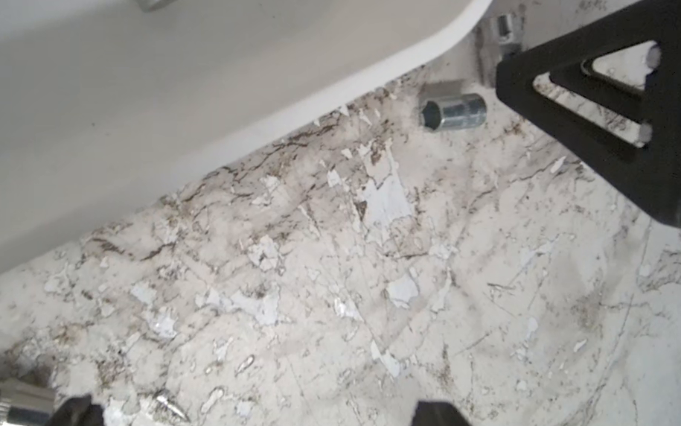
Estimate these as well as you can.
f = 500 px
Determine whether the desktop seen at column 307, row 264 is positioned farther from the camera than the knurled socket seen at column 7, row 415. yes
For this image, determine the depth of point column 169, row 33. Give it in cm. 15.7 centimeters
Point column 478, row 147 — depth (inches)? 9.5 inches
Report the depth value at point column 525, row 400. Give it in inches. 10.9 inches
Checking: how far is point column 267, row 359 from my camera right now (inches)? 7.8 inches
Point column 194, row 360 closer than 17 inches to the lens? yes
